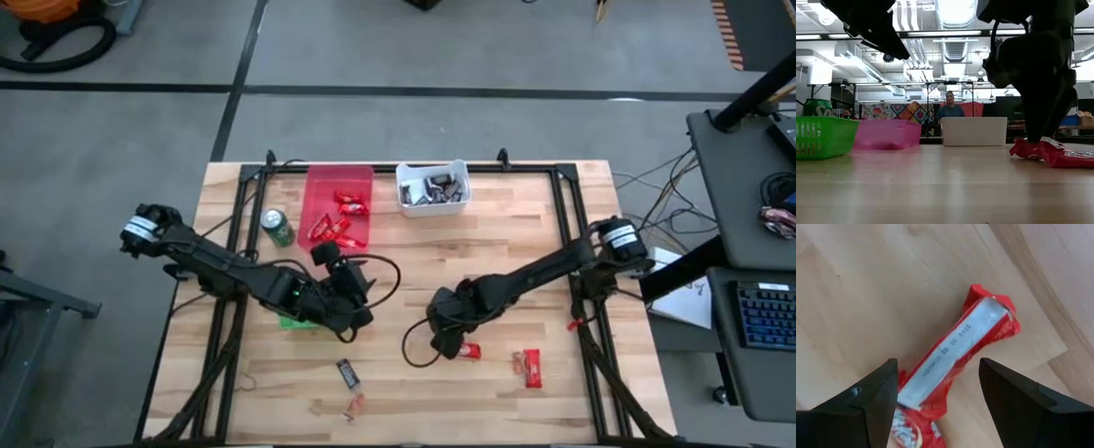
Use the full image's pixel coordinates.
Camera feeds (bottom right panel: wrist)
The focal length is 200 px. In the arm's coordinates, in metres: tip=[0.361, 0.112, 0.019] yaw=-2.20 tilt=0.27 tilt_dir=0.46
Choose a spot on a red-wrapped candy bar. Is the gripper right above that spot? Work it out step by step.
Red-wrapped candy bar: pixel (958, 357)
Going straight down, the gripper lands at: (944, 369)
Gap right in the picture: about 0.007 m
Gap up in the picture: about 0.009 m
Picture right, in the arm's axes = (cos(yaw), sin(yaw)) = (cos(-2.20), sin(-2.20)) = (-0.589, -0.808)
Picture up, in the arm's axes = (-sin(yaw), cos(yaw)) = (0.808, -0.589)
Move = gap right * picture right + gap up * picture up = 0.007 * (-0.589, -0.808) + 0.009 * (0.808, -0.589) = (0.003, -0.011) m
Goal = tip + move = (0.361, 0.112) + (0.003, -0.011) = (0.364, 0.101) m
Distance to move = sqrt(0.003^2 + (-0.011)^2) = 0.011 m
Lined up (within 0.02 m)? 0.011 < 0.02, so yes
